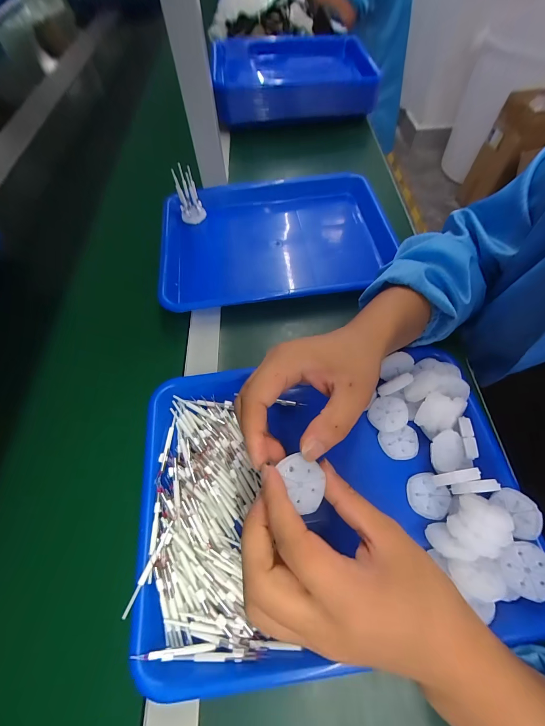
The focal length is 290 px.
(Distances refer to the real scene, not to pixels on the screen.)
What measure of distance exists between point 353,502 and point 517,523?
0.159 metres

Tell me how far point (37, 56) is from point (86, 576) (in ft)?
8.461

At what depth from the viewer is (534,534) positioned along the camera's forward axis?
0.779 ft

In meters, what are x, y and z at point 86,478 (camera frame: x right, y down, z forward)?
(-0.446, 0.279, 0.709)

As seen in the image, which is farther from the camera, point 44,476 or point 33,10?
point 33,10

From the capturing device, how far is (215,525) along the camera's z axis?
26.0cm

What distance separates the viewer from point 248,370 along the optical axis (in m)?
0.319

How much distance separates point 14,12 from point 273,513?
84.57 inches

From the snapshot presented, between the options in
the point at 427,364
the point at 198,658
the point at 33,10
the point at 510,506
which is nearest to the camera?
the point at 198,658

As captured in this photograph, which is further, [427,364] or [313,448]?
[427,364]

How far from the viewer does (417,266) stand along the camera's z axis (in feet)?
0.950

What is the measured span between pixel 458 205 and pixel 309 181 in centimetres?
157.0

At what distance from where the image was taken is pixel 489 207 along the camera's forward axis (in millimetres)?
311

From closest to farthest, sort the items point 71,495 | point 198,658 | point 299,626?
1. point 299,626
2. point 198,658
3. point 71,495

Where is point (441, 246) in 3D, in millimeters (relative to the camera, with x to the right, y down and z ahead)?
(177, -122, 309)

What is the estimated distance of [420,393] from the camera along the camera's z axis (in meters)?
0.294

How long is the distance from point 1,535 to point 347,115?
3.657ft

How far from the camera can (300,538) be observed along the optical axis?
164 mm

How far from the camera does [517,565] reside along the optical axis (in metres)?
0.237

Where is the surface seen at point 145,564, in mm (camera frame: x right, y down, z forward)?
(-102, 162, 237)

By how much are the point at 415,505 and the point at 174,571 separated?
21.7cm

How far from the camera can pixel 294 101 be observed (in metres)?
0.577

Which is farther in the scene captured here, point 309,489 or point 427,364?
point 427,364
